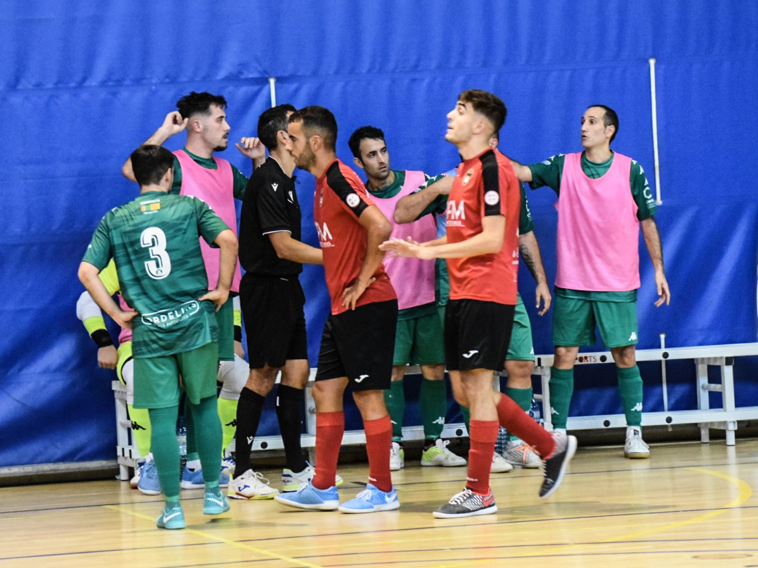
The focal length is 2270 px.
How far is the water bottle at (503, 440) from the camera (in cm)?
1405.5
